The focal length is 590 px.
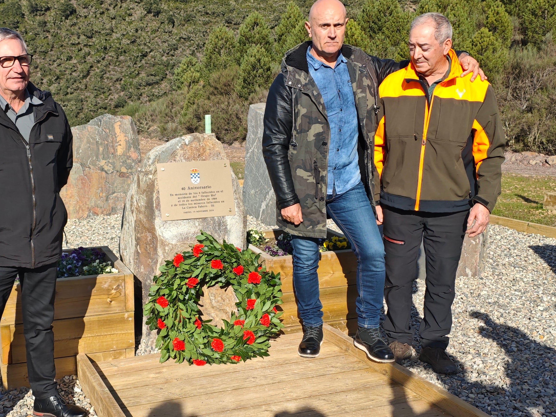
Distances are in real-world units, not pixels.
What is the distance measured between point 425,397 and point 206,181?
1.94 metres

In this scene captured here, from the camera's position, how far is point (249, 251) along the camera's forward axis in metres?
3.98

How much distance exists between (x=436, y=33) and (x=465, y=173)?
779 mm

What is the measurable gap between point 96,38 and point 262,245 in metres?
35.7

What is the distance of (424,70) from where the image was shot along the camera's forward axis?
328cm

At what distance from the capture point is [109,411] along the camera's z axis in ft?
9.45

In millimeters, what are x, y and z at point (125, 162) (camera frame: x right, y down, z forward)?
(-2376, -718, 8991)

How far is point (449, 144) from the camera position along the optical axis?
333 centimetres

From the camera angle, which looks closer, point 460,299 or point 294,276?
point 294,276

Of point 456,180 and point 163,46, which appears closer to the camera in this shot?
point 456,180

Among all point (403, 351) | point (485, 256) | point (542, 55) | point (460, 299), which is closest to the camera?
point (403, 351)

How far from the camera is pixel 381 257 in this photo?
3.45 meters

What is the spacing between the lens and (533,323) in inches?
194

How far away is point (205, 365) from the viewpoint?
3539 mm

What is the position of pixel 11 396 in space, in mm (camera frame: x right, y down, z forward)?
(-1576, 1113, 3357)

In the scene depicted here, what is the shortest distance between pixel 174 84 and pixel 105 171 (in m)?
22.5

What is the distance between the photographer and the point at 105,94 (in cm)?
3165

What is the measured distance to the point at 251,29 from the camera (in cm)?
2168

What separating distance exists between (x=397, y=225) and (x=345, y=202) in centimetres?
35

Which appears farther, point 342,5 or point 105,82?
point 105,82

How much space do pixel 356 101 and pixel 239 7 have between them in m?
36.8

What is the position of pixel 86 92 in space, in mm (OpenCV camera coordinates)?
(-10649, -6469, 31949)

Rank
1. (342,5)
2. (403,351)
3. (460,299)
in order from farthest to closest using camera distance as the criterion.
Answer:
1. (460,299)
2. (403,351)
3. (342,5)
